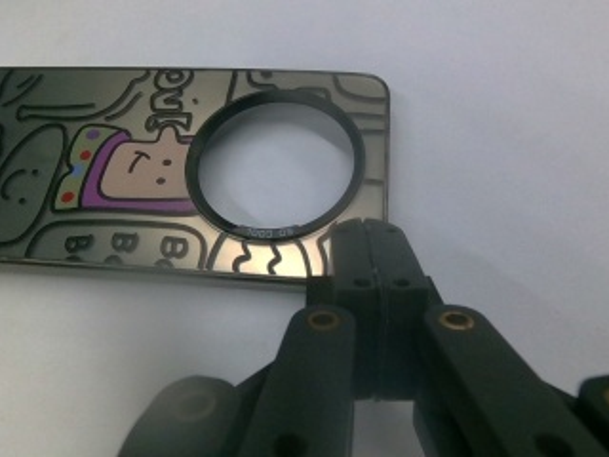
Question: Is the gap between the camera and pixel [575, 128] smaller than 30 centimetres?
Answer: Yes

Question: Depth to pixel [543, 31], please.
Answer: From the look of it, pixel [543, 31] is 15.4 centimetres from the camera.

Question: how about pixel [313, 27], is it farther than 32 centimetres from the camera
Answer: No

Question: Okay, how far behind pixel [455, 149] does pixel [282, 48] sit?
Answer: Pixel [282, 48] sits deeper in the scene than pixel [455, 149], by 3.0 centimetres.

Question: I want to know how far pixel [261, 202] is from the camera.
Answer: The depth of pixel [261, 202] is 13.4 centimetres.

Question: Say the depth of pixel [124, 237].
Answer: From where the picture was taken, pixel [124, 237] is about 12.5 centimetres away.

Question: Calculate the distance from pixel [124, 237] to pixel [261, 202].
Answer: Going straight from pixel [124, 237] to pixel [261, 202] covers 4.2 centimetres.

